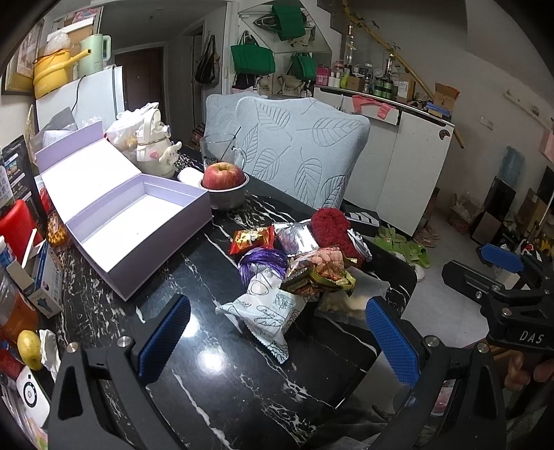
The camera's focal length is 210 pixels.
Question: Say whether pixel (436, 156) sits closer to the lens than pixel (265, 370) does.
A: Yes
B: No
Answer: B

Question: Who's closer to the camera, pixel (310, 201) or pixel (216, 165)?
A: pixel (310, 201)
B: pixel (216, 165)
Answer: B

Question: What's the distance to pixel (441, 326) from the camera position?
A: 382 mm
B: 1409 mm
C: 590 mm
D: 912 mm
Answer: D

